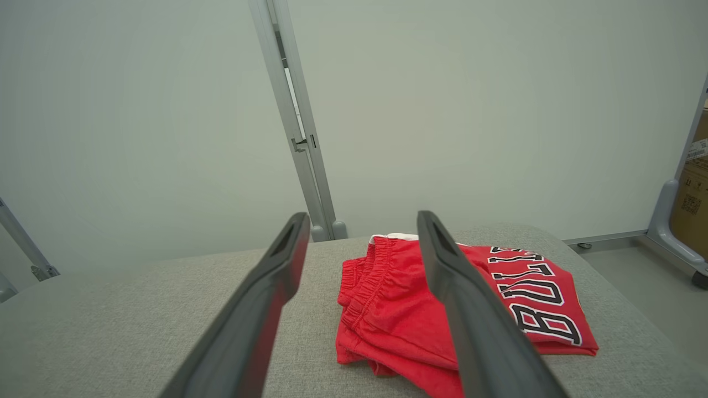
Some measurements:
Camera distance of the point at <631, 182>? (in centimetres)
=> 68 cm
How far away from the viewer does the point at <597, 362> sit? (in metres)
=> 0.24 m
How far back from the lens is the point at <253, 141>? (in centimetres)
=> 65 cm
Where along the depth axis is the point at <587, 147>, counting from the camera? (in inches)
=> 25 in
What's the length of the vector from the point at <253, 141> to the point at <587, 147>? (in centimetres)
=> 80 cm
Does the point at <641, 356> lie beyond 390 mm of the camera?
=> no
